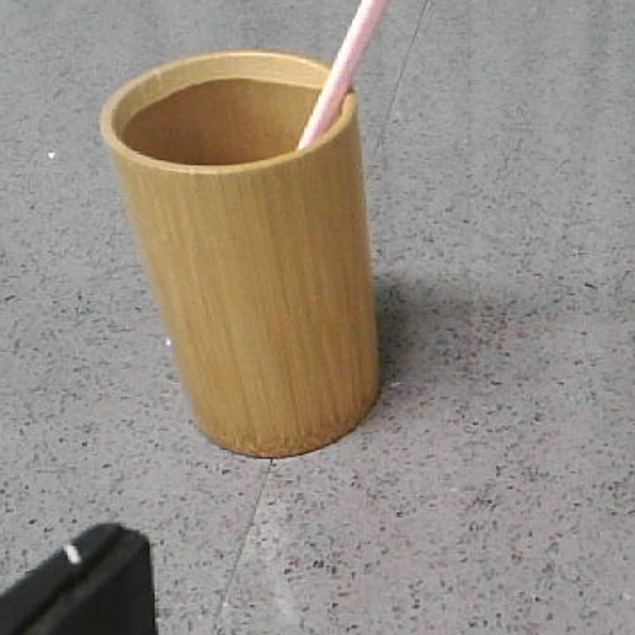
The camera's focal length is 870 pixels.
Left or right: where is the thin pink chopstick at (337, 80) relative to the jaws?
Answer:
Left
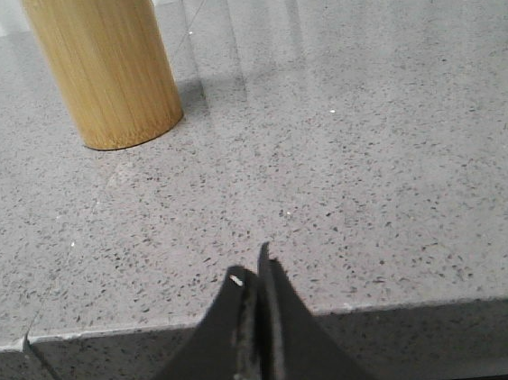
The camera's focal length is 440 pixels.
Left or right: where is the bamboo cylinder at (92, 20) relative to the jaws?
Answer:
Left
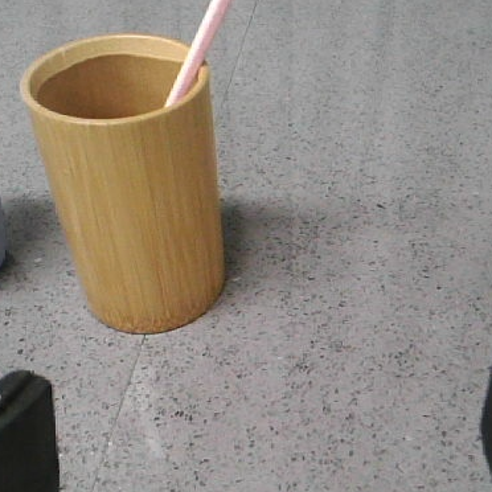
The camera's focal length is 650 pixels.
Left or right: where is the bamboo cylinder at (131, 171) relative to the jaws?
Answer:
Left
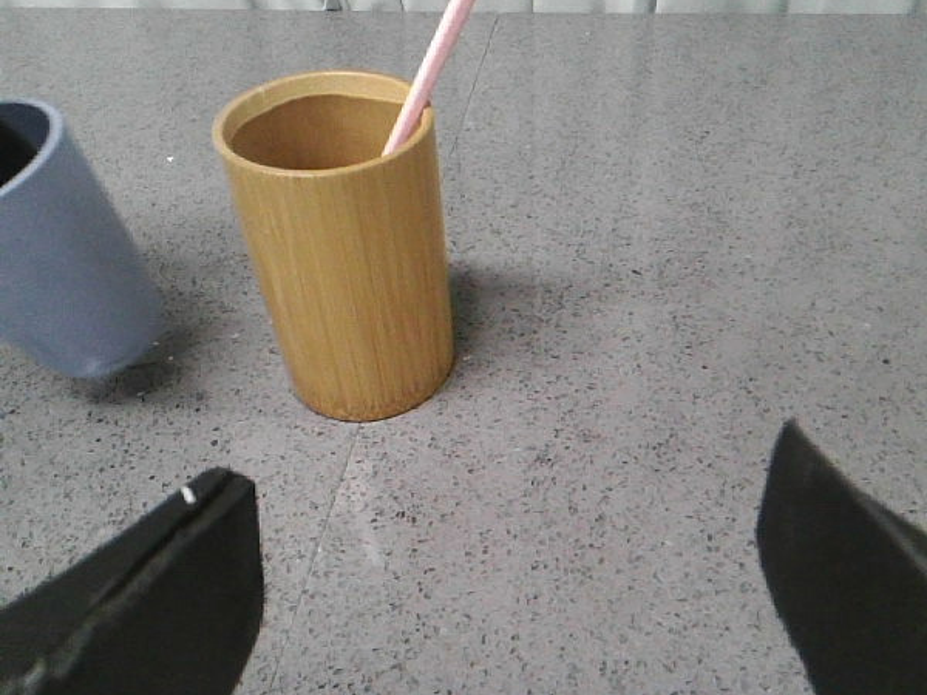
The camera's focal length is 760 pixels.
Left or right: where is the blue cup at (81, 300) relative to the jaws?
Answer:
Left
